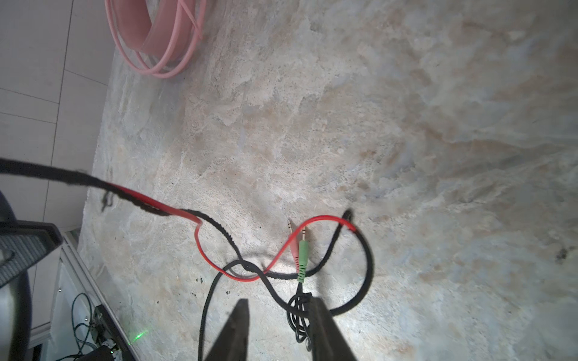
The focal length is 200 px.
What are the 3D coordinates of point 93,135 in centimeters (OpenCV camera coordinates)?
(-40.5, -12.1, 44.5)

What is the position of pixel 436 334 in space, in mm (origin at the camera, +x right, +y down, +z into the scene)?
(119, 98, 152)

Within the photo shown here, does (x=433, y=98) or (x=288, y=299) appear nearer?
(x=433, y=98)

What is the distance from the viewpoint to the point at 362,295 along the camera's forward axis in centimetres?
17.5

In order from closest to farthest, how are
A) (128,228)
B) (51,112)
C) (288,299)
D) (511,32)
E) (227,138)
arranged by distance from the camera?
(511,32) < (288,299) < (227,138) < (128,228) < (51,112)

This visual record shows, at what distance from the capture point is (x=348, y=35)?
0.574 ft

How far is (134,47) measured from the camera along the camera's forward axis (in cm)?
25.1

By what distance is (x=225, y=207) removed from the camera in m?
0.248

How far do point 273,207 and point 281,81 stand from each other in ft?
0.399

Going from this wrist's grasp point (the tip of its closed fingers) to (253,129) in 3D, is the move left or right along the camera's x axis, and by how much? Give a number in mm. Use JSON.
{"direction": "left", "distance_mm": 28}

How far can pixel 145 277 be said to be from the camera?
33.6 centimetres

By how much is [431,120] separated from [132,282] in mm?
465

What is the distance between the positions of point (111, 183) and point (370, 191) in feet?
1.454

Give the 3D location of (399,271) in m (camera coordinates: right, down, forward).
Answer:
(0.097, 0.058, 0.162)

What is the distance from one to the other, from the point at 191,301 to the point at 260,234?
15.1 centimetres

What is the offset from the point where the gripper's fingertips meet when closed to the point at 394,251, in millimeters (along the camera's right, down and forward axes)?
(94, -7, 69)

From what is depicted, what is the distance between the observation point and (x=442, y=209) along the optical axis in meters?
0.148

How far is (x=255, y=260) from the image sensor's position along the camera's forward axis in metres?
0.229

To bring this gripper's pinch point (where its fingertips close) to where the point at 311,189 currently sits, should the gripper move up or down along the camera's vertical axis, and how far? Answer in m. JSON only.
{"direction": "up", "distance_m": 0.055}

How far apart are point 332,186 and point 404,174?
57 millimetres

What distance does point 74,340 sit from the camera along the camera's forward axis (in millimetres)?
481

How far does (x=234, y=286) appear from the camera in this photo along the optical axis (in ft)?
0.802

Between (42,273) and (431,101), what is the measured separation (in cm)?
81.8

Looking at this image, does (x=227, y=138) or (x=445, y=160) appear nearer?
(x=445, y=160)

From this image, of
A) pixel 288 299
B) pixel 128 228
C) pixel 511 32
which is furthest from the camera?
pixel 128 228

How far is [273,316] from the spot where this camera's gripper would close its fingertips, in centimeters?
14.5

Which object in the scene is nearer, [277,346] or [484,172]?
[484,172]
